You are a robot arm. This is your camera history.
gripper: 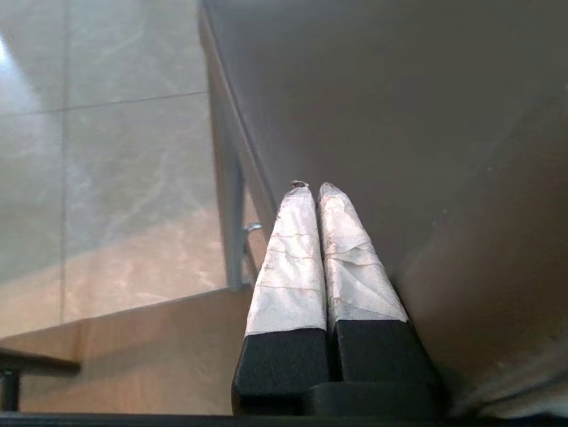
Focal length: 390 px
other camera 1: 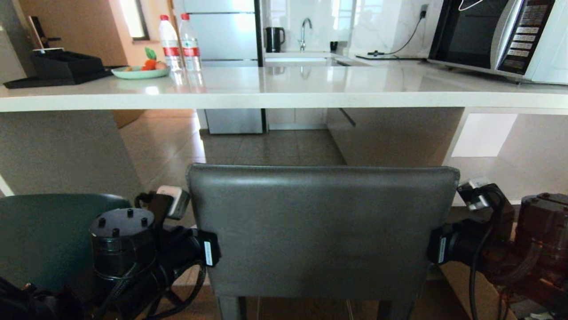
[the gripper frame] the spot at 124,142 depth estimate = 100 cm
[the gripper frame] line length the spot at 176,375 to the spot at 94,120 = 71 cm
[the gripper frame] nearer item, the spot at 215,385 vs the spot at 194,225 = the spot at 215,385
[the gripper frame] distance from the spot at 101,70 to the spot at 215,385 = 96 cm
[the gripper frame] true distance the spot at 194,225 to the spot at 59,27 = 89 cm
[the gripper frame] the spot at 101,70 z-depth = 113 cm
